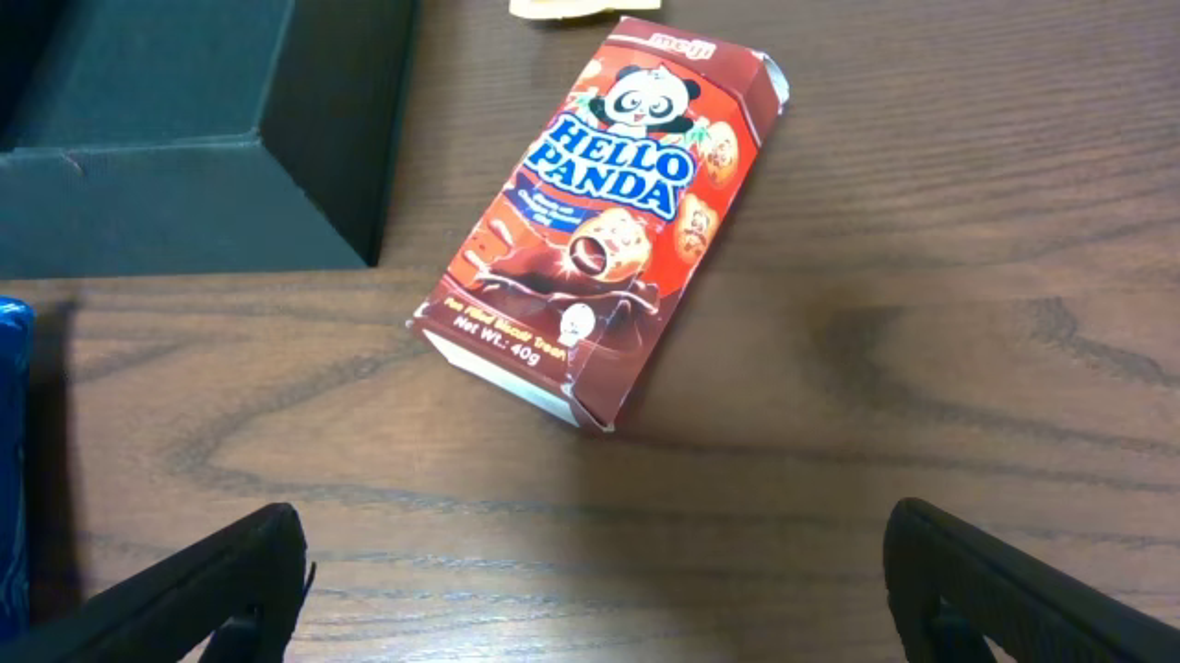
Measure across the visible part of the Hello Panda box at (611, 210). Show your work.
Real size ≈ 6.9 cm
Edges: (519, 161), (701, 259)
Size in the image = √((701 - 519)² + (259 - 161)²) = 207 px
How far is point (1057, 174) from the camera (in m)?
0.230
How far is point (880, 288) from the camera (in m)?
0.218
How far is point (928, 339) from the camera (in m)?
0.209
